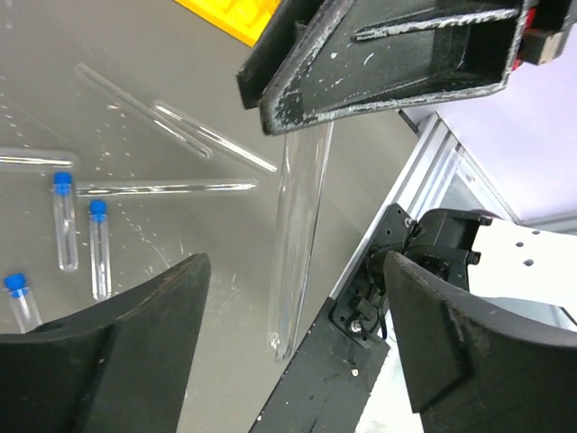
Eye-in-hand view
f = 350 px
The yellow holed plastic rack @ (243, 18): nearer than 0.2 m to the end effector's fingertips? no
